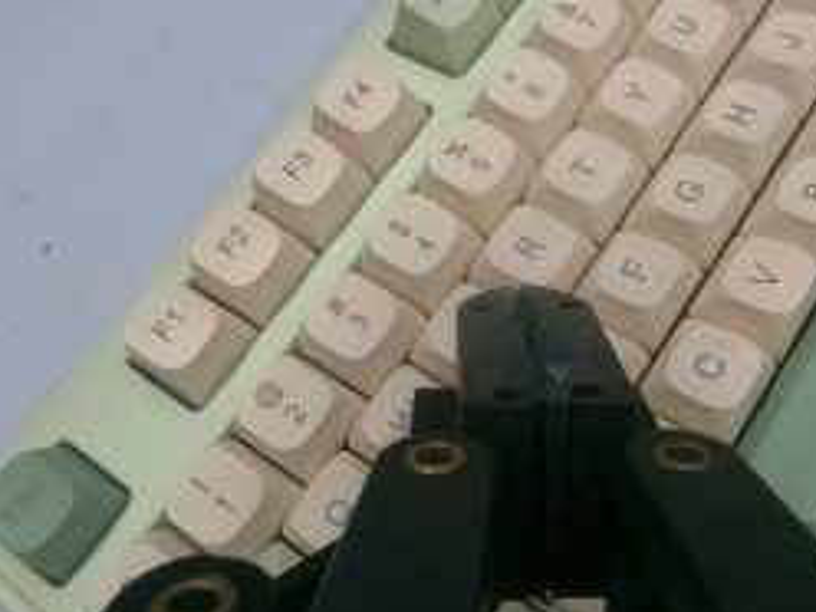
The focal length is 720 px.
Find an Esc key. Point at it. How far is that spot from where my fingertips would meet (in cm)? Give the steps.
Where the fingertips would meet: pixel (512, 364), depth ≈ 10.8 cm
Esc key: pixel (44, 505), depth ≈ 11.9 cm
Forward = object depth - fingertip depth = 11.9 - 10.8 = 1.1 cm
Right of the fingertips ≈ -7.8 cm
Down from the fingertips ≈ 2.3 cm
Total distance = √(forward² + right² + down²) = √(1.1² + (-7.8)² + 2.3²) = 8.2 cm
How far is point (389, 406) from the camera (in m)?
0.12
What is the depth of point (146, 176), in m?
0.20
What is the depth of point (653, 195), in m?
0.13
